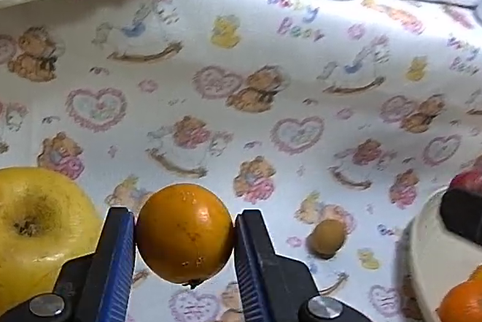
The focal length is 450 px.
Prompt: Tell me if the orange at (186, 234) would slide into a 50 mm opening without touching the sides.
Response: Yes

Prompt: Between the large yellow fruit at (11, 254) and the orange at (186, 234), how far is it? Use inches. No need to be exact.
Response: 4 in

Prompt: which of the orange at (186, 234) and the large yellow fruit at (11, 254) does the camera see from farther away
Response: The large yellow fruit

